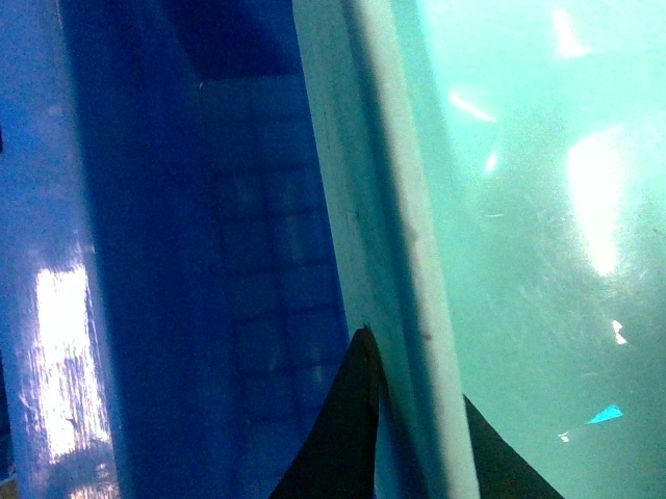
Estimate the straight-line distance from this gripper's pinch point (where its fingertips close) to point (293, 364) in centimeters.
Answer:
15.2

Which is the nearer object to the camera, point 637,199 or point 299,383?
point 637,199

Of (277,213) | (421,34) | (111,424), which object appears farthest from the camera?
(277,213)

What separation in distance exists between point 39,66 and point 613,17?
0.189 m

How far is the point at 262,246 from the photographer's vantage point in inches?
8.69

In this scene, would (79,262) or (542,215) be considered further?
(542,215)

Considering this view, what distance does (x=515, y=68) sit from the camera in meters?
0.150

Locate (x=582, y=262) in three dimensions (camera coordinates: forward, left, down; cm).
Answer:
(15.0, -8.6, 0.2)

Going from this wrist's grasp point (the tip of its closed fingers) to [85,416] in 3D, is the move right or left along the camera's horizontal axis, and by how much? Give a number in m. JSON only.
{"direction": "left", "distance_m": 0.064}

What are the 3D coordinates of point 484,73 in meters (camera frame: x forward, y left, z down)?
(0.148, -0.050, -0.065)

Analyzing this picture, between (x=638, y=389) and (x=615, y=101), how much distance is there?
107 millimetres

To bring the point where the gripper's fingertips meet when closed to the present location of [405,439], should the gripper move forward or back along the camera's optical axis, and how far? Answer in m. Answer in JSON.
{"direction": "back", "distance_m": 0.023}

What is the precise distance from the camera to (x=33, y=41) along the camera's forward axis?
0.090 metres

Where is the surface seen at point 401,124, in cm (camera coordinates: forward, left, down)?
(5.6, -0.8, -1.8)

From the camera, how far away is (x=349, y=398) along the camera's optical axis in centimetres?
7.6

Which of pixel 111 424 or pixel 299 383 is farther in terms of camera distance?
pixel 299 383

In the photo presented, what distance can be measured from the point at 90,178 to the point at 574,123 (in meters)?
0.157

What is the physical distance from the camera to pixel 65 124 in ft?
0.304

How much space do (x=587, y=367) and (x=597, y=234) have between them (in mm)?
48

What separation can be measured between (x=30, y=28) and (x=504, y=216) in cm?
14.1

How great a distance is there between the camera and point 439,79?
14.7 centimetres

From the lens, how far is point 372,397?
7.8 cm

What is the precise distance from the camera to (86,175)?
94 mm

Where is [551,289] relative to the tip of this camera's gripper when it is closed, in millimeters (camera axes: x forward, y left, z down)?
(48, -66, -11)

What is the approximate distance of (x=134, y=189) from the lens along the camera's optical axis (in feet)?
0.331

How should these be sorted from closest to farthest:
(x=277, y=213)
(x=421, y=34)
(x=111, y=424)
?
(x=111, y=424) → (x=421, y=34) → (x=277, y=213)

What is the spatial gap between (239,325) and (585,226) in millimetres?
174
